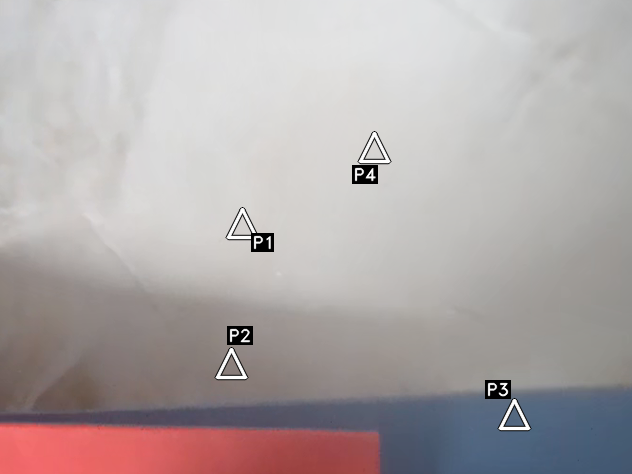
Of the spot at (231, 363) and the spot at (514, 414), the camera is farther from the spot at (231, 363).
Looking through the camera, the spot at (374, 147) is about 0.104 m away.
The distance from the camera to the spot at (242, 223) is 0.116 m.
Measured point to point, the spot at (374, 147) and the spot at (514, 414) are 0.043 m apart.
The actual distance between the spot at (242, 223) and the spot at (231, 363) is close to 0.024 m.
